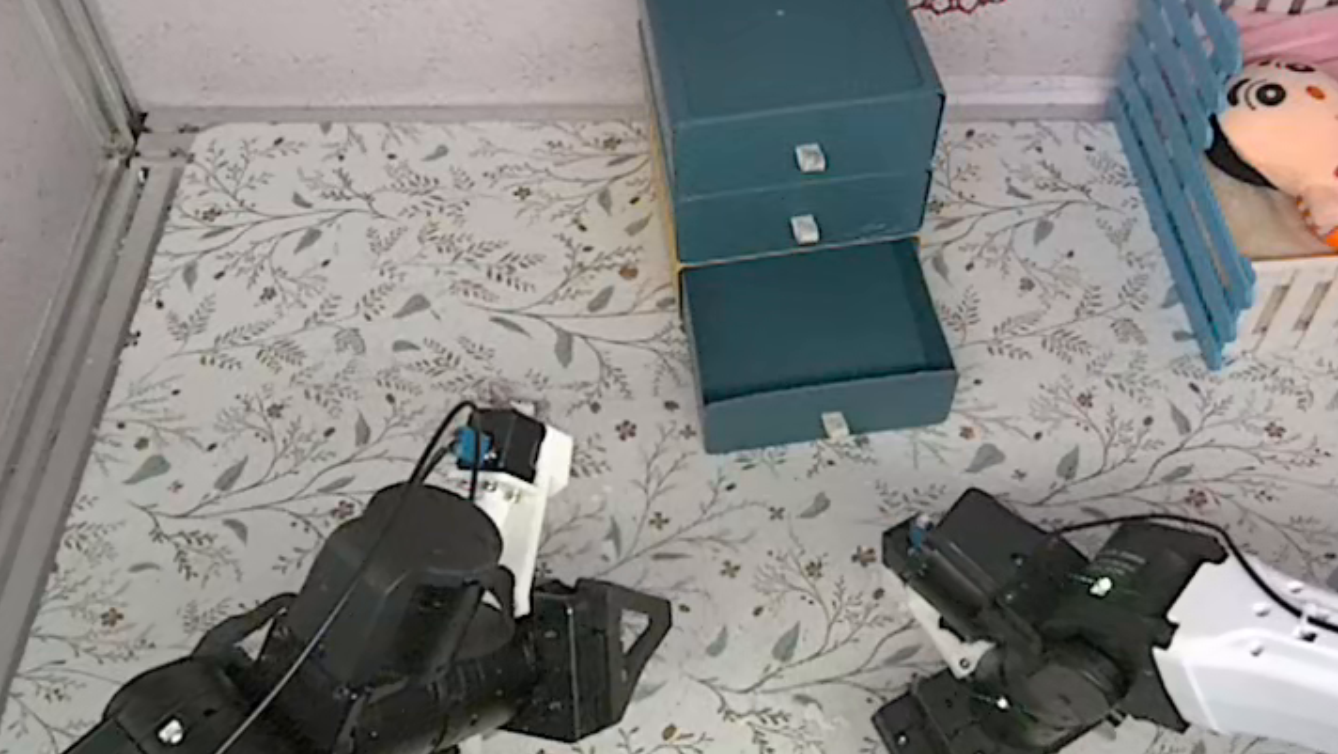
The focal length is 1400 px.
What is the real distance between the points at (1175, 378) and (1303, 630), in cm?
53.0
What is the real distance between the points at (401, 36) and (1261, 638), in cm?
89.2
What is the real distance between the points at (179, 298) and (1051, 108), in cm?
77.2
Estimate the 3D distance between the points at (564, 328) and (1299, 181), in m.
0.57
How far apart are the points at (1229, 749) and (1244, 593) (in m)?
0.37
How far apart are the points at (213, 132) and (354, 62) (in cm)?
13.9
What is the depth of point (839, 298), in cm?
111.0
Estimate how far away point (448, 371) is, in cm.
107.1
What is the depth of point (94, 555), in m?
0.98
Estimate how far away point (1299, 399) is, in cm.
105.5
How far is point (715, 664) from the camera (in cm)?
92.5
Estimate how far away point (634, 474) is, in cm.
101.5
